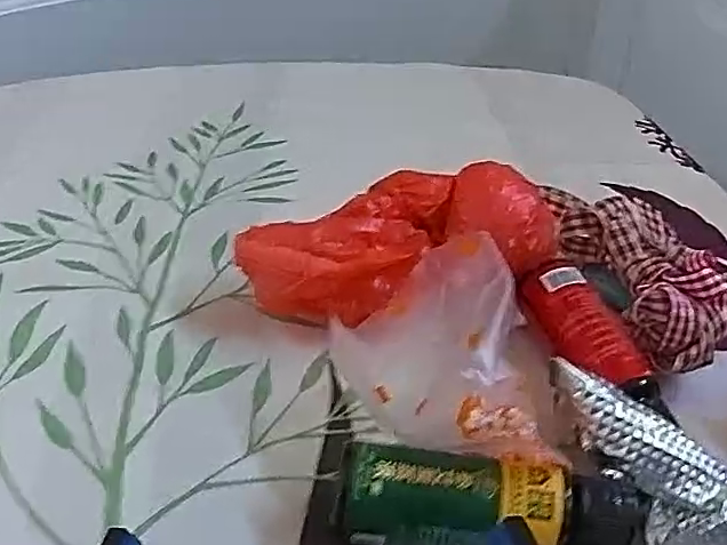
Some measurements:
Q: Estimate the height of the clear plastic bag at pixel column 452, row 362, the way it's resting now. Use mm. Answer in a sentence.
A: As it sits, the clear plastic bag at pixel column 452, row 362 is 47 mm tall.
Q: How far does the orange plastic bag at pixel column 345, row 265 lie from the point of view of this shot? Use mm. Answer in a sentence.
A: The range from the camera to the orange plastic bag at pixel column 345, row 265 is 195 mm.
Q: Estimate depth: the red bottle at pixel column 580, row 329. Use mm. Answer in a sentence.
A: The distance between the lens and the red bottle at pixel column 580, row 329 is 189 mm.
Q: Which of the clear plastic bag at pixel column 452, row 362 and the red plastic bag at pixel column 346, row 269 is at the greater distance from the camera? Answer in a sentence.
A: Seen from the camera, of the clear plastic bag at pixel column 452, row 362 and the red plastic bag at pixel column 346, row 269 the further one is the red plastic bag.
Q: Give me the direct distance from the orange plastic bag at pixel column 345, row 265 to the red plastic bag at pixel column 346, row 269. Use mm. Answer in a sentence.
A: distance from the orange plastic bag at pixel column 345, row 265 to the red plastic bag at pixel column 346, row 269 is roughly 1 mm
